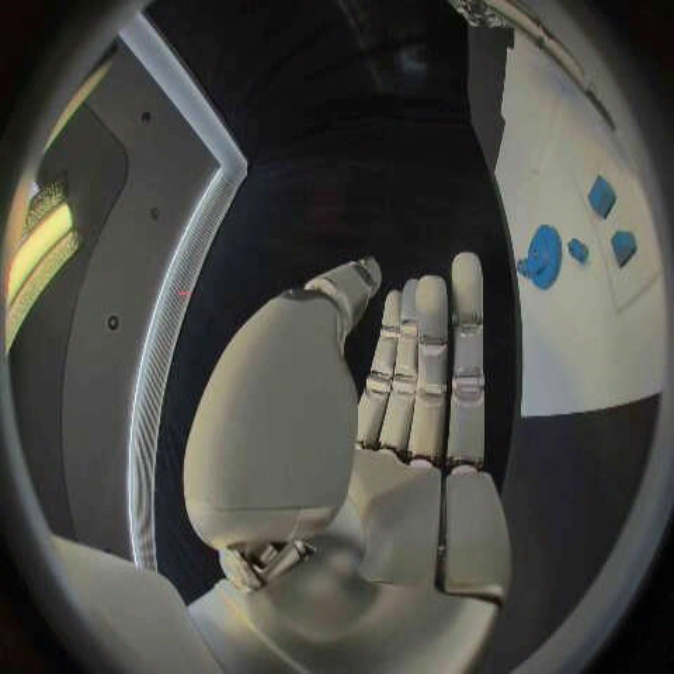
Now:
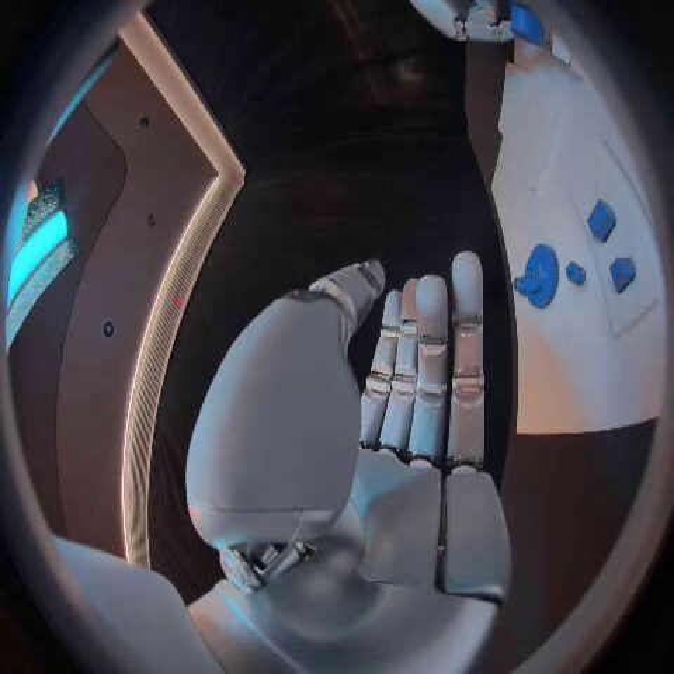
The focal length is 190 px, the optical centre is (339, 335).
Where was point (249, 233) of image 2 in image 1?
[251, 225]
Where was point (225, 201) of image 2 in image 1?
[227, 194]
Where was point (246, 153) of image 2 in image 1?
[248, 145]
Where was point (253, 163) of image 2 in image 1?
[255, 155]
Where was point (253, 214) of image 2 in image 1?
[255, 206]
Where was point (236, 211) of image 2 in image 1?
[238, 204]
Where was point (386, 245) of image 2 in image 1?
[390, 233]
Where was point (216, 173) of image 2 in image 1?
[218, 166]
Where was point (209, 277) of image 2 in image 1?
[212, 270]
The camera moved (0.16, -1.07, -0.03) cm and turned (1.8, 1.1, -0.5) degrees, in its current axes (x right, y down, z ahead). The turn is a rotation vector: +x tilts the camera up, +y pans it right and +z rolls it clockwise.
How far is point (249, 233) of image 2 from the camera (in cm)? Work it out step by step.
Match in image 1: (251, 225)
Lens distortion: too large to triangulate
Depth by eye: about 105.3 cm
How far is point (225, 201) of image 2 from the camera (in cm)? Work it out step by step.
Match in image 1: (227, 194)
Lens distortion: too large to triangulate
Depth by eye: about 130.8 cm
